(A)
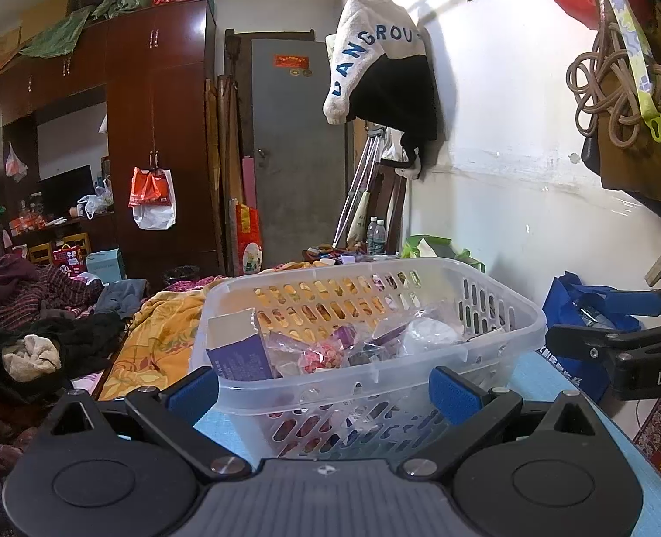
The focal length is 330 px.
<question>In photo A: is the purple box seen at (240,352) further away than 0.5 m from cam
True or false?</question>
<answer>false</answer>
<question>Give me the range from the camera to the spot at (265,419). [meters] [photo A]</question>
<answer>roughly 0.19 m</answer>
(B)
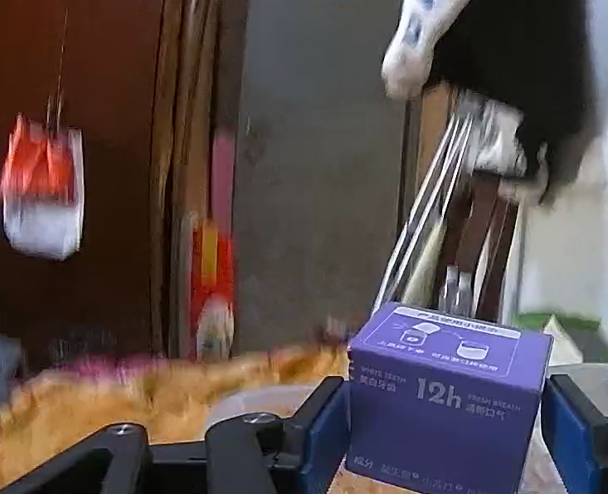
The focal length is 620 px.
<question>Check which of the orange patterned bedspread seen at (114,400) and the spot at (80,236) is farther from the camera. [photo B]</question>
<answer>the spot at (80,236)</answer>
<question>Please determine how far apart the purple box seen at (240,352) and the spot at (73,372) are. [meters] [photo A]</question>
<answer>roughly 0.92 m</answer>
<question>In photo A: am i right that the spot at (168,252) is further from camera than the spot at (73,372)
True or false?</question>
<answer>true</answer>
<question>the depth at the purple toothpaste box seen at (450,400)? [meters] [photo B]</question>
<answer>roughly 0.13 m</answer>
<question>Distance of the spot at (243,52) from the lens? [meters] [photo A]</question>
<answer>roughly 2.26 m</answer>
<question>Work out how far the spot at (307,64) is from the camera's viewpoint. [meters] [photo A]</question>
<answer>roughly 2.29 m</answer>
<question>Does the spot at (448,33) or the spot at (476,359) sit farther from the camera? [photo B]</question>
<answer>the spot at (448,33)</answer>
